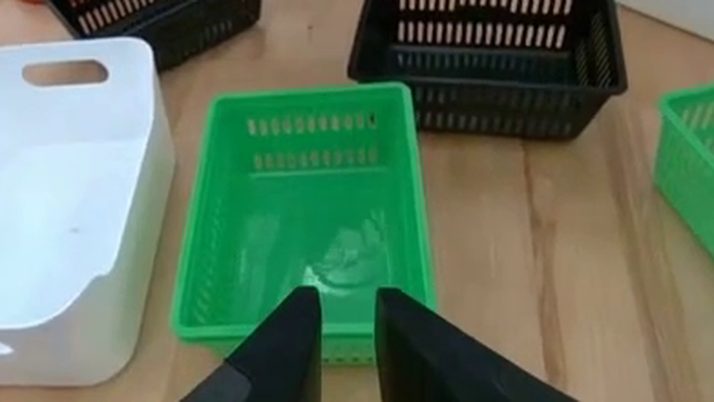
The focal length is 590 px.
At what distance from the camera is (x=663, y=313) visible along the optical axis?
1.059 ft

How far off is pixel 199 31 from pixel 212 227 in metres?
0.217

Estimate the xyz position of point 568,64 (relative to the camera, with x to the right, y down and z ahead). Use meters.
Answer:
(0.146, -0.095, 0.435)

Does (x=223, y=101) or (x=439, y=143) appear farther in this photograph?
(x=439, y=143)

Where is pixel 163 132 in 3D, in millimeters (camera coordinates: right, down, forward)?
(-122, -43, 361)

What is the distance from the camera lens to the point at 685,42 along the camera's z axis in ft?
1.505

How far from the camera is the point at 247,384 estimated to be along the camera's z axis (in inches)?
2.65

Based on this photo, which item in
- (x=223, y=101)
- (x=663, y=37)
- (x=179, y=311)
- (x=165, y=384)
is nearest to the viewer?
(x=179, y=311)

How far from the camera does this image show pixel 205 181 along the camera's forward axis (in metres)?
0.305

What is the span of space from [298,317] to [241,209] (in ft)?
0.883

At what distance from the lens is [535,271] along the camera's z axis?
0.341m

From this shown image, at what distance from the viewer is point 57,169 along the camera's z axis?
38.9 centimetres

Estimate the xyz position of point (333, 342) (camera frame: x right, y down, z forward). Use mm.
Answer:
(-12, 65, 269)

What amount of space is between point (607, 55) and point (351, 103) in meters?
0.160

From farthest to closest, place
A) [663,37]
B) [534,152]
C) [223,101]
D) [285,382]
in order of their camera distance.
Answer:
[663,37], [534,152], [223,101], [285,382]

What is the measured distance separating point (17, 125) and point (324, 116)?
215 mm

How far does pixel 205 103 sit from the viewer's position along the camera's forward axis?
0.438 m

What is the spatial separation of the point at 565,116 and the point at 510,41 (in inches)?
3.98

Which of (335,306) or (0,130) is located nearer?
(335,306)

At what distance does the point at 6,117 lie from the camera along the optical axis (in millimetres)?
374

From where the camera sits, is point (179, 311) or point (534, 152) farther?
point (534, 152)

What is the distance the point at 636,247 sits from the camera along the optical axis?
1.144 feet
